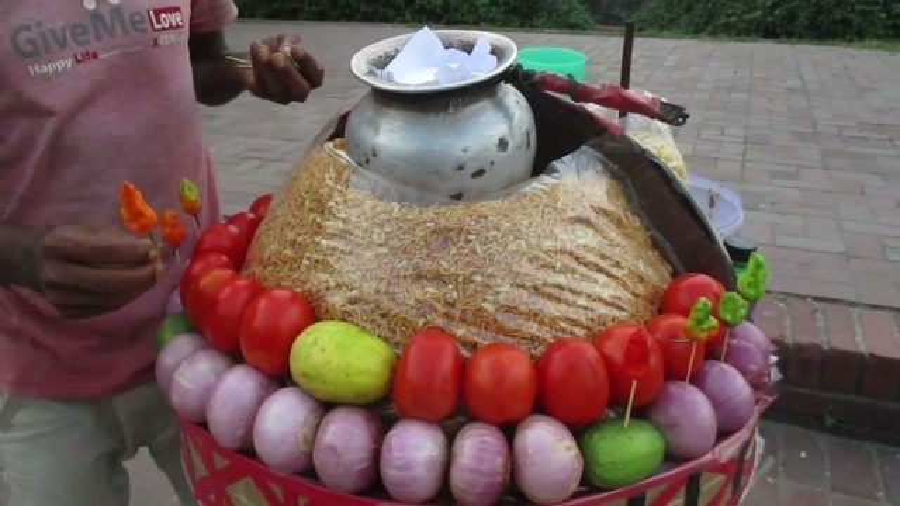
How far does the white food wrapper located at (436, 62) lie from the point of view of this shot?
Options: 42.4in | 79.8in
42.4in
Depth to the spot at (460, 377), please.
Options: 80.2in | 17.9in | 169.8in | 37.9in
37.9in
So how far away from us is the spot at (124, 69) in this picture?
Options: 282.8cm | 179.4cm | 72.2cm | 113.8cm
113.8cm
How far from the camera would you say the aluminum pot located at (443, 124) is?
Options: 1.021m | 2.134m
1.021m
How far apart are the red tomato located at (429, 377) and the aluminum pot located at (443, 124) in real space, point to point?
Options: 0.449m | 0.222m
0.222m
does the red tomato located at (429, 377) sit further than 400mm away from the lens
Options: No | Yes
Yes
